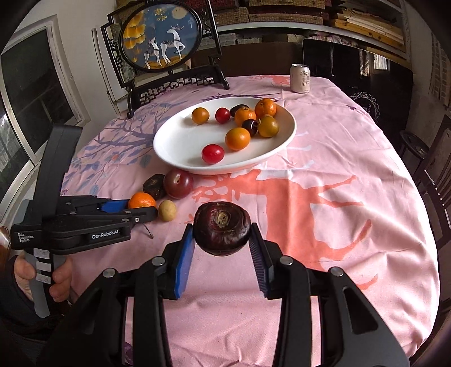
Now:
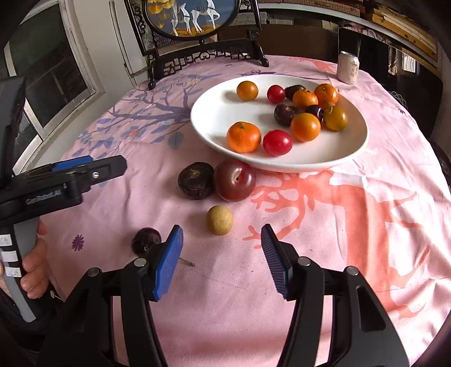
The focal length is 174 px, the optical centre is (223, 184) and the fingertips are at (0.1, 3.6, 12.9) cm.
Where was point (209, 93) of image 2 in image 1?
[169, 121]
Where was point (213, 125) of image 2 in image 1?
[171, 146]
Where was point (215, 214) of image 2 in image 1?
[163, 206]
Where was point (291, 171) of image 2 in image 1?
[221, 172]
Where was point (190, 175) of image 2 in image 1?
[150, 183]
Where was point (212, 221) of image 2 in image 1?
[161, 211]
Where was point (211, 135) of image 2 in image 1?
[167, 154]
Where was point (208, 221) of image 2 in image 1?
[159, 212]
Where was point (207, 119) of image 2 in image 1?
[166, 142]
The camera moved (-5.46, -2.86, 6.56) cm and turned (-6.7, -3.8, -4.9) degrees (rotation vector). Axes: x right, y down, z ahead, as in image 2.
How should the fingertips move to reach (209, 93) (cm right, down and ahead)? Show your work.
Match in image 1: (169, 121)
Lens distortion: too large to triangulate
Depth ≈ 26.5 cm
Right of the camera ≈ -2.4 cm
Down from the camera ≈ -15.3 cm
Offset = (right, down, depth) − fingertips = (-2.4, -15.3, 26.5) − (0.1, 3.6, 12.9) = (-2.5, -18.9, 13.6) cm
Between the fingers? no
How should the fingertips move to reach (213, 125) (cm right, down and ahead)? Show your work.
Match in image 1: (171, 146)
Lens distortion: too large to triangulate
Depth ≈ 23.7 cm
Right of the camera ≈ -1.4 cm
Down from the camera ≈ -8.4 cm
Offset = (right, down, depth) − fingertips = (-1.4, -8.4, 23.7) − (0.1, 3.6, 12.9) = (-1.5, -12.0, 10.8) cm
Between the fingers? no
